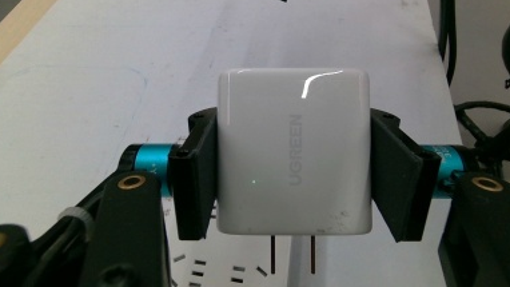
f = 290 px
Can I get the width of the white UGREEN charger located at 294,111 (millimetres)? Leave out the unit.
41
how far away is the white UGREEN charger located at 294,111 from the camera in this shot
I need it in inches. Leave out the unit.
3.0
